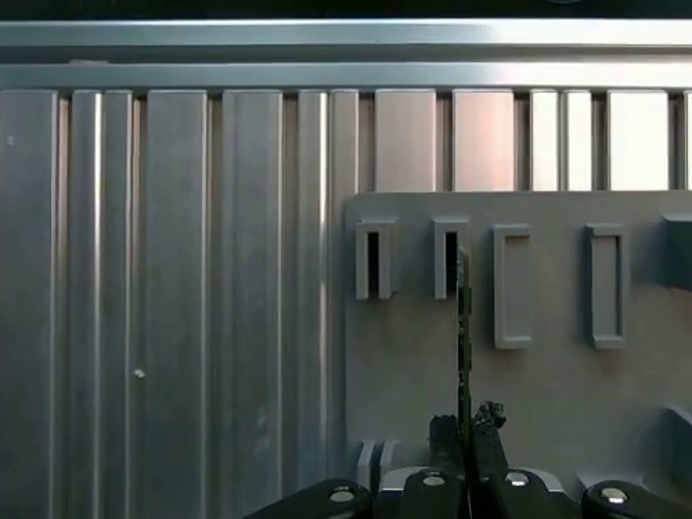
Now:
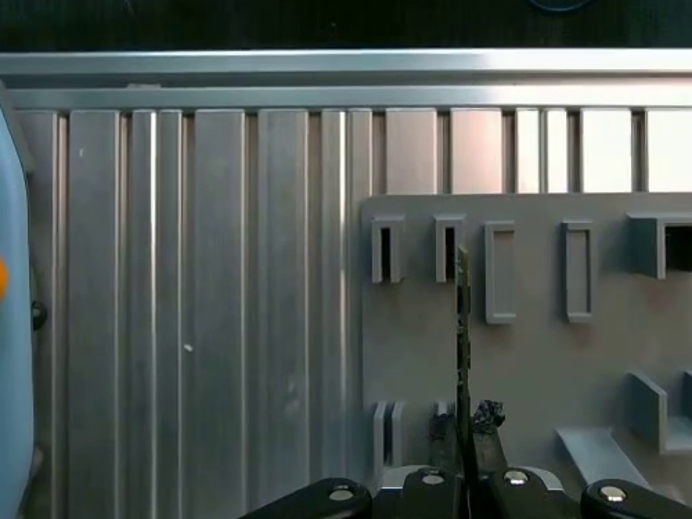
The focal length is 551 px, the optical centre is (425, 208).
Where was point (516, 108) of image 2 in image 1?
[531, 90]
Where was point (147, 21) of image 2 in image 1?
[132, 12]
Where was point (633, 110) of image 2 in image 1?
[669, 92]
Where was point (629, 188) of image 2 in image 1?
[665, 186]
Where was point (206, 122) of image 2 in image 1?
[161, 105]
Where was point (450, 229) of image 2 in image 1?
[452, 233]
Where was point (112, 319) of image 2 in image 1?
[47, 339]
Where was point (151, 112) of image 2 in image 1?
[95, 93]
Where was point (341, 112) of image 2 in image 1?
[321, 94]
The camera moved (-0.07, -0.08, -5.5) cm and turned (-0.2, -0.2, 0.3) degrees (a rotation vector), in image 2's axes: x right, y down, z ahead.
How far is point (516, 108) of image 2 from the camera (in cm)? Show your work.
In image 1: (531, 90)
Lens distortion: small
Without the rotation = (531, 90) rotated by (0.2, 0.2, -0.3) degrees = (532, 87)
Disparity in y = 87 - 108 = -21 px
Pixels from centre = 87 - 208 = -121 px
Depth = (focal length · move down - pixels from centre · move ahead) / disparity = (551 · (-0.08) - (-121) · (-5.5)) / (-21) = (-44.08 - 665.5) / (-21) = -709.58 / (-21) = 33.8 cm
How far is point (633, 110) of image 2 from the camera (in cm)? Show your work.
In image 1: (669, 92)
Lens distortion: small
Without the rotation = (669, 92) rotated by (0.2, 0.2, -0.3) degrees = (671, 89)
Disparity in x = 671 - 633 = 38 px
Pixels from centre = 671 - 425 = 246 px
Depth = (focal length · move right - pixels from centre · move ahead) / disparity = (551 · (-0.07) - 246 · (-5.5)) / 38 = (-38.57 - (-1353)) / 38 = 1314.43 / 38 = 34.6 cm
